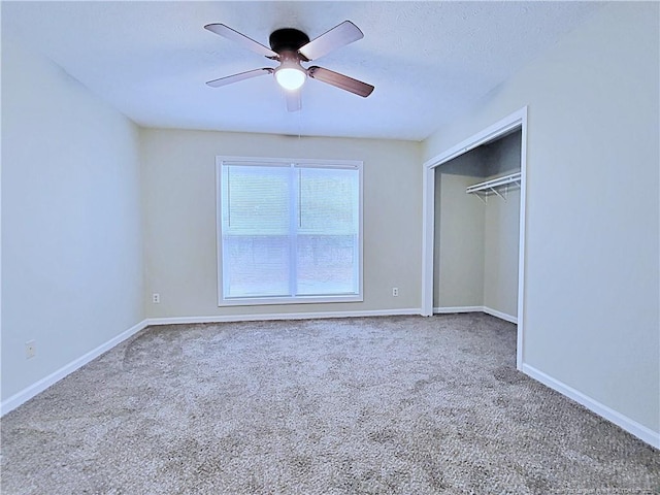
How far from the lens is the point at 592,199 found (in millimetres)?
2004

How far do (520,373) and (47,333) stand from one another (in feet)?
11.4

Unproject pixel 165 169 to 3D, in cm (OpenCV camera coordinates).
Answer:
(-197, -93, 402)

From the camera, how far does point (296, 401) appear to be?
2141 mm

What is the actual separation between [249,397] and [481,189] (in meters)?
3.84

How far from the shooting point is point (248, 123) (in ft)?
12.5

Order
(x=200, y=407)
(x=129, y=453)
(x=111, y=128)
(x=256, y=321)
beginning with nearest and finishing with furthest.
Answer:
(x=129, y=453)
(x=200, y=407)
(x=111, y=128)
(x=256, y=321)

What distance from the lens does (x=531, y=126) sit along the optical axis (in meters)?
2.47

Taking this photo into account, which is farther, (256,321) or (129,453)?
(256,321)

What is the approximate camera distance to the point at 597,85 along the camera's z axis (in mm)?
1962

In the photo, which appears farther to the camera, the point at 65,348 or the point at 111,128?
the point at 111,128

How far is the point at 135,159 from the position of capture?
3.83 metres

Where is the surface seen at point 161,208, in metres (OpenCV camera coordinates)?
(-2.02, -0.46, 4.03)

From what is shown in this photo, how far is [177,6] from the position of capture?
6.14 feet

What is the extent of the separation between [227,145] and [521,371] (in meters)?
3.83

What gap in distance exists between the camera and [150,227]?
4.02m

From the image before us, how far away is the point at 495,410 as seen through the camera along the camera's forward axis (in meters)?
2.02

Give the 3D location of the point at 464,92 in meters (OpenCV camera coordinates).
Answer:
(1.19, -1.37, 2.97)

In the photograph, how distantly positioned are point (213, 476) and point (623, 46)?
2962 mm

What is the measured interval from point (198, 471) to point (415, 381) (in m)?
1.53

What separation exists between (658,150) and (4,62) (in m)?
3.66

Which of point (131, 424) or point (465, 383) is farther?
point (465, 383)

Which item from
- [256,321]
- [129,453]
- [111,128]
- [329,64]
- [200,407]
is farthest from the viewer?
[256,321]
